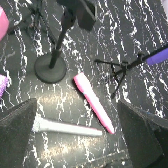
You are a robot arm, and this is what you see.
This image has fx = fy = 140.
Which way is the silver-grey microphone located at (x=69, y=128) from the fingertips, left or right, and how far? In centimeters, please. 2.7 centimeters left
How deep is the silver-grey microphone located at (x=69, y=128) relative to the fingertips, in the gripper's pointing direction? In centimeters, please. 8.3 centimeters
